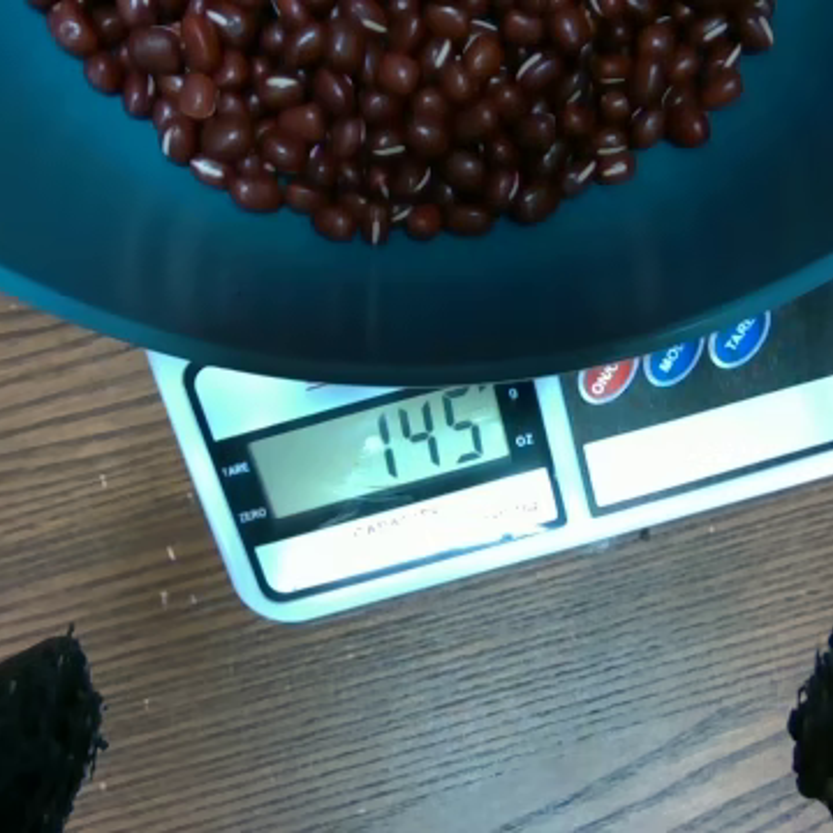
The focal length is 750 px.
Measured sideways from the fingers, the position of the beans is 0.3 inches left.
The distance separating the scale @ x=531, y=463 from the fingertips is 2.9 inches.
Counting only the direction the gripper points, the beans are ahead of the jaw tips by 2.3 inches.
